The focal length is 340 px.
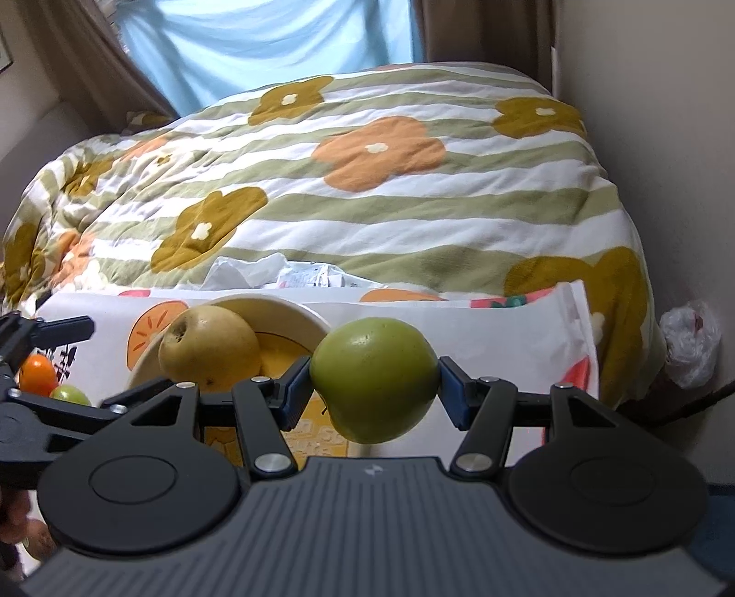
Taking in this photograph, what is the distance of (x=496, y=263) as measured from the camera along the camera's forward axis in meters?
0.469

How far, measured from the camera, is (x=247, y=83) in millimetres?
1280

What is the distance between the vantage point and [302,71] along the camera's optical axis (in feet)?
4.091

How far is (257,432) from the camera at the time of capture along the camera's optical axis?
0.225 feet

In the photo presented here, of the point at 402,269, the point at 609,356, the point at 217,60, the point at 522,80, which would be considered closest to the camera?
the point at 609,356

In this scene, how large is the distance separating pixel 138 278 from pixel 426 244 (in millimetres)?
623

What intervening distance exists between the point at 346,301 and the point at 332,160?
19.70 inches

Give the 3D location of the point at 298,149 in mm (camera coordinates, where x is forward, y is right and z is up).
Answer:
(758, -174, 321)

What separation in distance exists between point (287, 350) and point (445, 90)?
847 mm

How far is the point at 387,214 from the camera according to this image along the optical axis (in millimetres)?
583

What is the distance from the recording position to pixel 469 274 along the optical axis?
18.53 inches

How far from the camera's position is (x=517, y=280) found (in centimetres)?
45.2

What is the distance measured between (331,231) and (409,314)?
35.9 centimetres

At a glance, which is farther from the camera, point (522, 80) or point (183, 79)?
point (183, 79)

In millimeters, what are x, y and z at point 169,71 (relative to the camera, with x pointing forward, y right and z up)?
(1182, -966, 1011)

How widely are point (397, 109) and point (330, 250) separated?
1.525 feet

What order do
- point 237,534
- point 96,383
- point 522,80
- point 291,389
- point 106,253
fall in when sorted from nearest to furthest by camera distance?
point 237,534 → point 291,389 → point 96,383 → point 106,253 → point 522,80

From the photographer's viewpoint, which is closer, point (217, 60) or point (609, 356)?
point (609, 356)

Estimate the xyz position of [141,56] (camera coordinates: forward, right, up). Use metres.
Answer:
(1.080, -1.107, 1.096)

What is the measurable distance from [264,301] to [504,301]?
0.576 feet

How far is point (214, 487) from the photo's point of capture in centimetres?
4.6

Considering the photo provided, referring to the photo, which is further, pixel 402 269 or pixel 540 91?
pixel 540 91

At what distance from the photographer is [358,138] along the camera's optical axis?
0.735m
